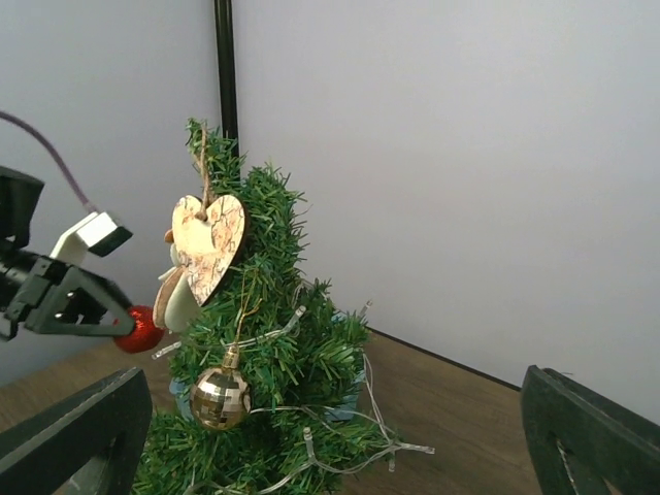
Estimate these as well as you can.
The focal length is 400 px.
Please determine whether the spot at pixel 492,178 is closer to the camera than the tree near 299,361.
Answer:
nope
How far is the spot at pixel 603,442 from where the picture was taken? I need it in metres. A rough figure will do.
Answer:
It's roughly 0.07 metres from the lens.
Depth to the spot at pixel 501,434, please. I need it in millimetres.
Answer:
The depth is 630 millimetres.
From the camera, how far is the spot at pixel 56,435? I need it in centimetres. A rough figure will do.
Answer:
6 centimetres from the camera.
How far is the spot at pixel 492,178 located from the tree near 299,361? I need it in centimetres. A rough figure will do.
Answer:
Roughly 55 centimetres.
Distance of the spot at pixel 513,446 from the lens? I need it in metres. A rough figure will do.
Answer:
Somewhere near 0.61 metres.
